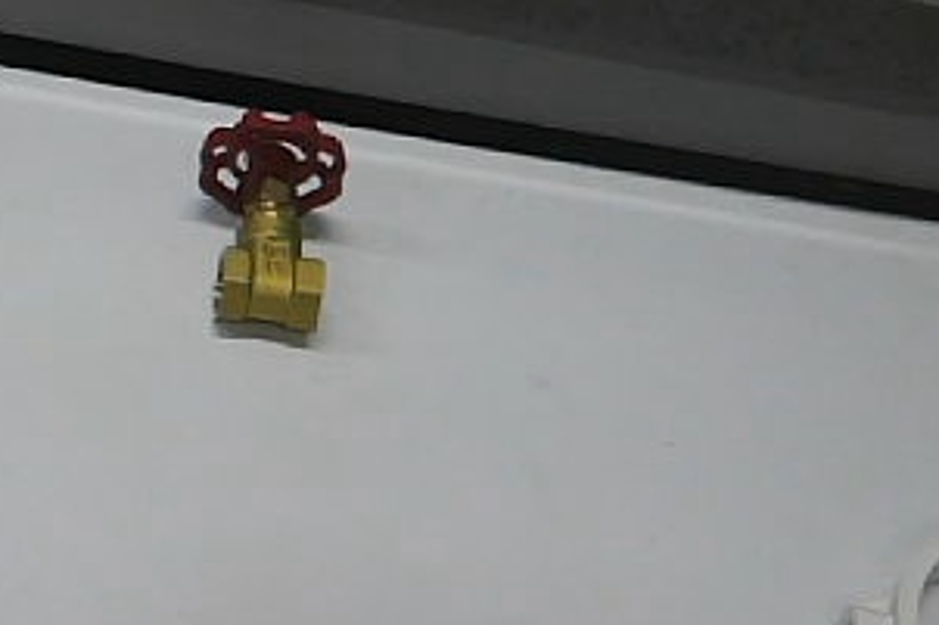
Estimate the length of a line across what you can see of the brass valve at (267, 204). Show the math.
Real span ≈ 7.3 cm
Opposite edges: (252, 322), (279, 116)
Span in the image = √((279 − 252)² + (322 − 116)²) = 208 px
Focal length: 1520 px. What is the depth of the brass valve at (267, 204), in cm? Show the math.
Distance from the camera = focal length × real span / span in the image = 1520 × 7.3 / 208 = 53.3 cm
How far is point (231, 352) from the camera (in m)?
0.499
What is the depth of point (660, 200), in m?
0.603
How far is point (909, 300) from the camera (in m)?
0.590
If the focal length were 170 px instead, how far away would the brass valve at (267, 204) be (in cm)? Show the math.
Distance from the camera = focal length × real span / span in the image = 170 × 7.3 / 208 = 6.0 cm
